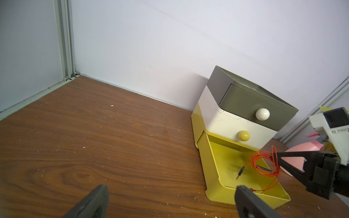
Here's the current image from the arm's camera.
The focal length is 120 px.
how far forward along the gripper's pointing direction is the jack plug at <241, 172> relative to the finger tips Roughly 7.3 in
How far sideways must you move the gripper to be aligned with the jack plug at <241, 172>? Right: 7.4 in
